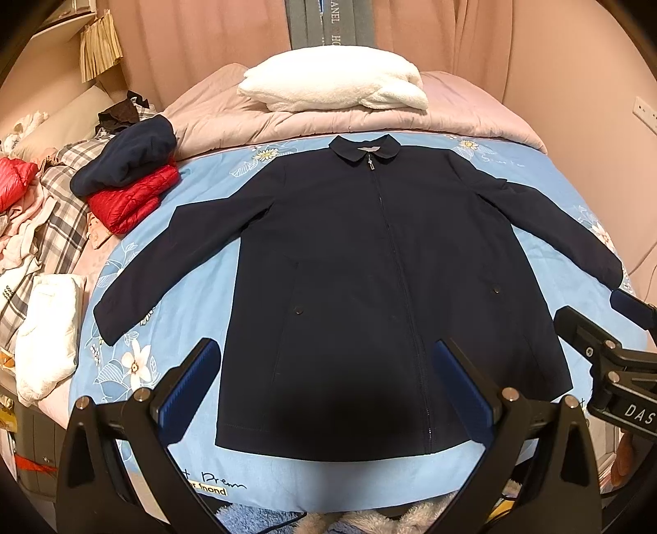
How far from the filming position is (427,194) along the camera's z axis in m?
0.43

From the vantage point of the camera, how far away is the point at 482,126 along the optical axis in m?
0.53

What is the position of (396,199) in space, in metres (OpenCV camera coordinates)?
(0.125, -0.131, 0.433)

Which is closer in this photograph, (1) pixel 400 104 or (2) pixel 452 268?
(2) pixel 452 268

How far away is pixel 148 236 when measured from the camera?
1.432 feet

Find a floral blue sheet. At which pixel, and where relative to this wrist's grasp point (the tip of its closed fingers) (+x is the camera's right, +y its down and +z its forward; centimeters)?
(205,291), offset (-19.2, -0.3, 23.1)

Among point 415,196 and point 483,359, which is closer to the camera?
point 483,359

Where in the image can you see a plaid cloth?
(61,209)

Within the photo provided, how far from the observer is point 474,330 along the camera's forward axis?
28.4cm

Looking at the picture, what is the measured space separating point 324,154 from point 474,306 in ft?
1.46

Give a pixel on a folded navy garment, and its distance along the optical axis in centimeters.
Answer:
[127, 158], 36.7 centimeters

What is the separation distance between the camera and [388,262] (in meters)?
0.36

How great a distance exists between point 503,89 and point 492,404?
162.6 cm

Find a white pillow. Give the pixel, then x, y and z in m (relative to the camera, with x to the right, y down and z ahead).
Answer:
(334,81), at (0.017, -0.473, 0.496)

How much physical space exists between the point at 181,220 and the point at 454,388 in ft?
1.68

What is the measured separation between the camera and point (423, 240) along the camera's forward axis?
37.4 centimetres

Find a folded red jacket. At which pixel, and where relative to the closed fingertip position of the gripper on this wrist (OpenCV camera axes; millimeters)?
[131,198], offset (-457, -204, 304)

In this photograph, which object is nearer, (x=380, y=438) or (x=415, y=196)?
(x=380, y=438)

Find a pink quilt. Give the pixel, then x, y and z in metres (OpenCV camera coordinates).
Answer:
[229, 118], at (-0.271, -0.420, 0.563)

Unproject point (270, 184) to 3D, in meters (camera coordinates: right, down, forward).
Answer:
(-0.119, -0.179, 0.487)

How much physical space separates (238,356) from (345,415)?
150 millimetres

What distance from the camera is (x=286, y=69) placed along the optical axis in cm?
49.6

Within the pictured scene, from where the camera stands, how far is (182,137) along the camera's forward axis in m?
0.55
